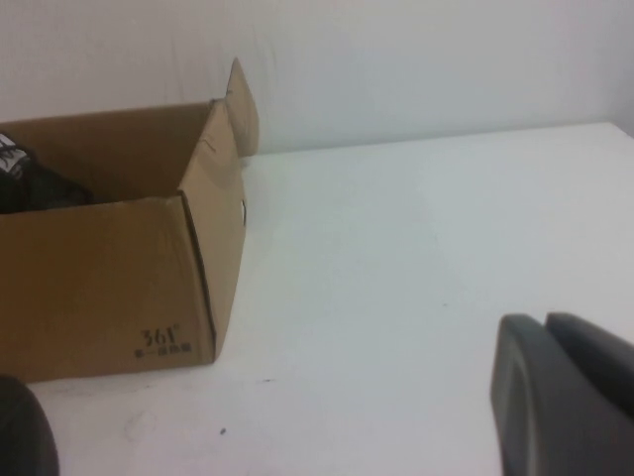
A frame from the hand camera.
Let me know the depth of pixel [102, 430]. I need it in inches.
14.3

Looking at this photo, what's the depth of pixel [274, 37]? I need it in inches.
28.4

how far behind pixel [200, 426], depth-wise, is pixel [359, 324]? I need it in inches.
3.0

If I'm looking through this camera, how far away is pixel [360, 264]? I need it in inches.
20.1

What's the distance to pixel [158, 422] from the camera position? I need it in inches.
14.4

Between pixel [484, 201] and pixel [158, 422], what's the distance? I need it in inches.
15.2

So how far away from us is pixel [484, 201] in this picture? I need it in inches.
23.6

